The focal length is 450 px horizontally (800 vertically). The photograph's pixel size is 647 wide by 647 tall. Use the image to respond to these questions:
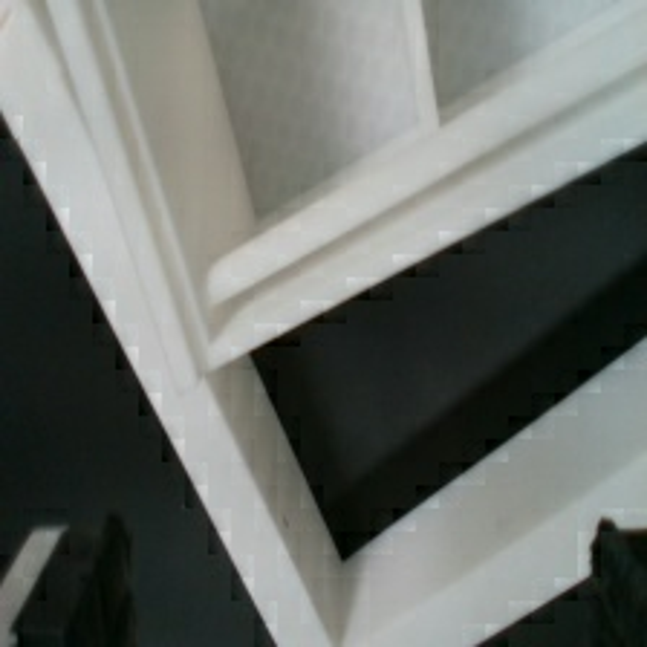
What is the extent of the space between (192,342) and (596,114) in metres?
0.099

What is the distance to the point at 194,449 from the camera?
0.160 metres

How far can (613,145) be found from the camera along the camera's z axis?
0.317ft

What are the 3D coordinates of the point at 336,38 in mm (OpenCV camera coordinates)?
(3, -51, 148)

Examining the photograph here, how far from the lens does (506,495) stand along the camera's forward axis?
17.1 centimetres

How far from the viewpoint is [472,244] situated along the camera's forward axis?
16.2cm

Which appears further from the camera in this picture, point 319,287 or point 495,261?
point 495,261

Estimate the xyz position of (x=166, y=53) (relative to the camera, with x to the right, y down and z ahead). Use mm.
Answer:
(-45, -41, 126)

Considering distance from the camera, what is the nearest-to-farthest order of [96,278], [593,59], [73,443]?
[593,59], [96,278], [73,443]

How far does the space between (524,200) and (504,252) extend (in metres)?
0.065

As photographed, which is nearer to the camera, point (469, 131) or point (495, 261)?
point (469, 131)

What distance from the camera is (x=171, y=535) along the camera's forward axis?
20.9 cm

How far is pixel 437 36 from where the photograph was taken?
146 mm

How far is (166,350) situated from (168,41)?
0.163 ft

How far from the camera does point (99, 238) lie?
0.144 m

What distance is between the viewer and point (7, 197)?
171 mm

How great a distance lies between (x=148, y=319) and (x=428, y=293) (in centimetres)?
9.8

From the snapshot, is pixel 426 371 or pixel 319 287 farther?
pixel 426 371

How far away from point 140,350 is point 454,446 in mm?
121

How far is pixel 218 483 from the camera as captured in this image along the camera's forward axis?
0.538 ft

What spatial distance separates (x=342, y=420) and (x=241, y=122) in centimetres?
7.7

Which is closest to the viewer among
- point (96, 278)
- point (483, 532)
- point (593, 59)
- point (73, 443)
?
point (593, 59)

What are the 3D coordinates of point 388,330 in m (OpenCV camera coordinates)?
(0.023, 0.003, 0.174)
